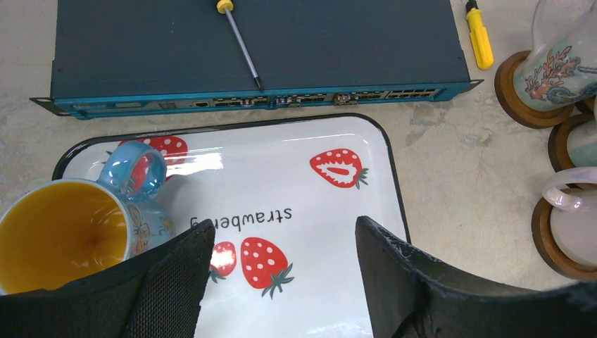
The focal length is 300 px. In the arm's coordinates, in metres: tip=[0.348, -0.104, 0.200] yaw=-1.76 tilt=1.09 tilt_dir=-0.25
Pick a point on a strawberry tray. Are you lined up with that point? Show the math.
Strawberry tray: at (282, 177)
Spot straight below the gripper: (275, 239)
Gap right in the picture ≈ 0.006 m
Gap up in the picture ≈ 0.066 m
Picture right, in the arm's axes = (cos(yaw), sin(yaw)) = (cos(-1.76), sin(-1.76)) = (-0.188, -0.982)
Picture up, in the arm's axes = (-sin(yaw), cos(yaw)) = (0.982, -0.188)
Move = gap right · picture right + gap up · picture up = 0.006 · (-0.188, -0.982) + 0.066 · (0.982, -0.188) = (0.064, -0.018) m
New position = tip + move = (0.348, -0.104) + (0.064, -0.018) = (0.412, -0.122) m
Distance to move = √(0.064² + (-0.018)²) = 0.066 m
Lined up (within 0.02 m)? 0.066 ≥ 0.02, so no
